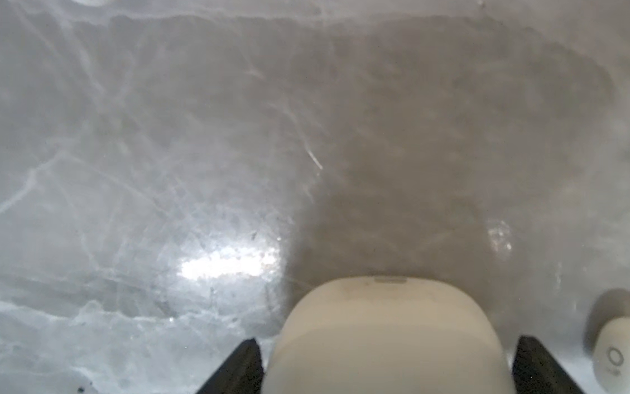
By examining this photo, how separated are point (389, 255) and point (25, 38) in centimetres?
10.6

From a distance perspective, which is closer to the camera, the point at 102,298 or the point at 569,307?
the point at 569,307

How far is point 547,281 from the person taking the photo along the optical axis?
0.332 ft

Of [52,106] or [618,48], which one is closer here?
[618,48]

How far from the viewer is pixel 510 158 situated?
92 millimetres

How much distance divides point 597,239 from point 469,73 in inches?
2.25

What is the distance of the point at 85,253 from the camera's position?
12.2 centimetres

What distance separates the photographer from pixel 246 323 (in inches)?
4.76

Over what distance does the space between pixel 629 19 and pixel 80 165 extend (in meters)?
0.147

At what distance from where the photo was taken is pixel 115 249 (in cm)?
12.0

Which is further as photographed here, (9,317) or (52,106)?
(9,317)

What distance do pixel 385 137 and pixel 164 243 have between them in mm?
68

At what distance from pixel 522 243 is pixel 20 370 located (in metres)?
0.153

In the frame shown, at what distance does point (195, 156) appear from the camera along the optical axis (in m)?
0.107

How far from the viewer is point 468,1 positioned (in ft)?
0.270

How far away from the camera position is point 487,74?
0.087 meters

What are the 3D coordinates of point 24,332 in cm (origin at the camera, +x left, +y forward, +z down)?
(8.3, 13.4, 3.6)

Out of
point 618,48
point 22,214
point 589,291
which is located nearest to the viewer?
point 618,48

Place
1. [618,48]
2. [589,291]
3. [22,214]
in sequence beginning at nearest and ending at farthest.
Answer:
[618,48] → [589,291] → [22,214]

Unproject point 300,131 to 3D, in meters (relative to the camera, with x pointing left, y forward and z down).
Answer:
(0.003, 0.100, -0.016)

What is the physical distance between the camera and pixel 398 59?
3.53 inches

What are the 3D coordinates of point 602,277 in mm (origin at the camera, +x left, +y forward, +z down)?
(-82, 98, 22)

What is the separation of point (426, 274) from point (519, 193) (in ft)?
0.110
